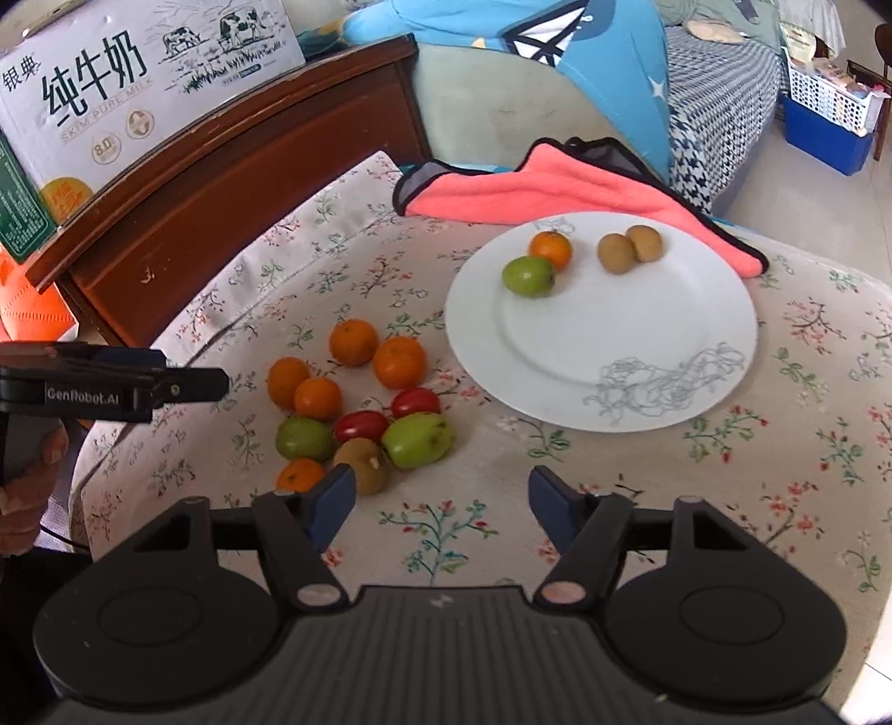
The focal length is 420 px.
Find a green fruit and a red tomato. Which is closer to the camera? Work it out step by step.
Green fruit: pixel (419, 439), depth ~ 20.3 cm
Red tomato: pixel (410, 401), depth ~ 22.8 cm
Comparison: 20.3 < 22.8
Closer to the camera: green fruit
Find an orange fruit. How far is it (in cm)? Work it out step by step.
Location: (351, 341)
Edge pixels: (353, 319), (353, 366)
Apparent size = 366 - 319 = 47 px
Physical size ~ 3.2 cm
Distance = focal length * physical size / apparent size = 420 * 3.2 / 47 = 28.6 cm
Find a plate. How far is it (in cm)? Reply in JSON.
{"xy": [645, 348], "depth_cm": 22.4}
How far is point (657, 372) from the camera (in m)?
0.209
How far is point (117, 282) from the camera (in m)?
0.302
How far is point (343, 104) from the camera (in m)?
0.389
